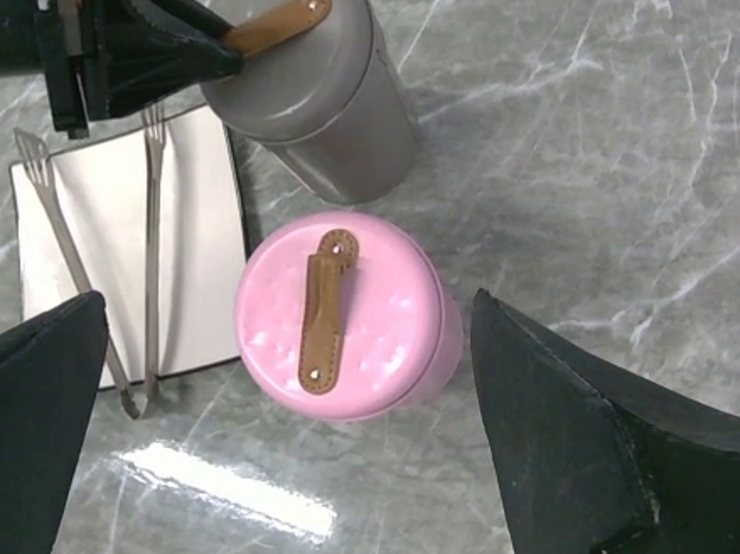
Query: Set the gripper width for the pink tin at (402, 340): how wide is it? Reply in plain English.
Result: Edge to edge, the pink tin at (402, 340) spans 108 millimeters.
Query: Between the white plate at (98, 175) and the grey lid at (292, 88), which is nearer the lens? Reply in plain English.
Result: From the camera's viewpoint, the closer of the grey lid at (292, 88) and the white plate at (98, 175) is the grey lid.
